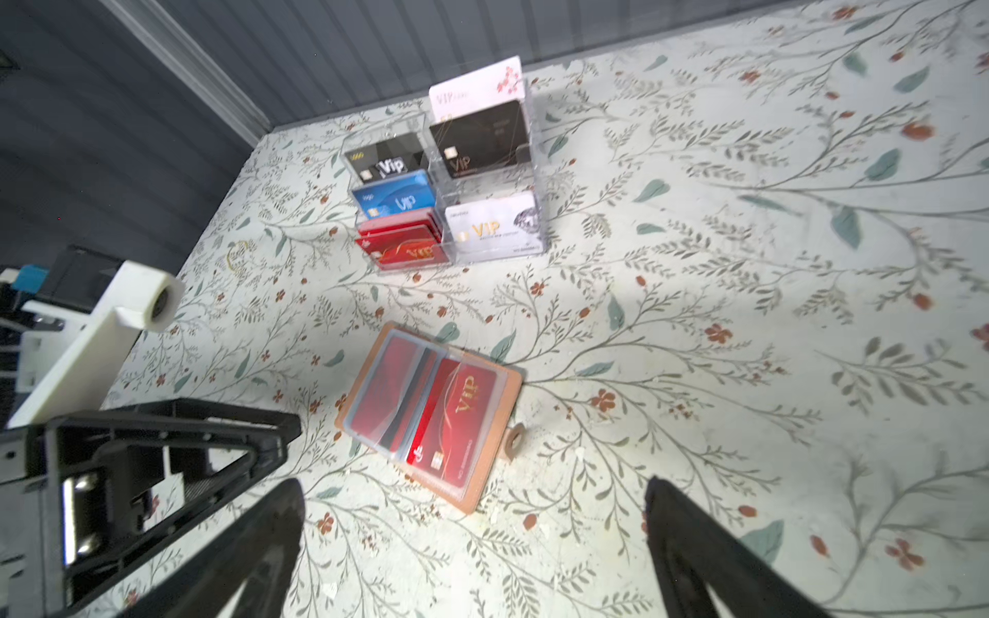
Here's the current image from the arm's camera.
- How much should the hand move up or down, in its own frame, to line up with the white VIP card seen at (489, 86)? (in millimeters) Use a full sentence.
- For the arm to point straight at the white VIP card seen at (489, 86), its up/down shift in the gripper's own frame is 108 mm up.
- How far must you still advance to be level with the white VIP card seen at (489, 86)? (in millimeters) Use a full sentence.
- Along where the gripper points, the separation between its tips and the white VIP card seen at (489, 86) is 285 mm.
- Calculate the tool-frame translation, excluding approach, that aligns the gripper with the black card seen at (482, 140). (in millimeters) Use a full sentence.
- To line the gripper up with the black card seen at (482, 140) in its own frame, it should move 9 mm right and 68 mm up.
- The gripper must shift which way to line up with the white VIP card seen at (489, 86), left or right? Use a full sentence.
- To bring the tool in line with the white VIP card seen at (489, 86), nudge it right.
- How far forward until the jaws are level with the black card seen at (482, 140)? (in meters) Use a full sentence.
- For the fingertips to be even with the black card seen at (482, 140), the arm must advance 0.283 m.
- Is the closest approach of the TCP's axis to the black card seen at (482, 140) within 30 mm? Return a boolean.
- False
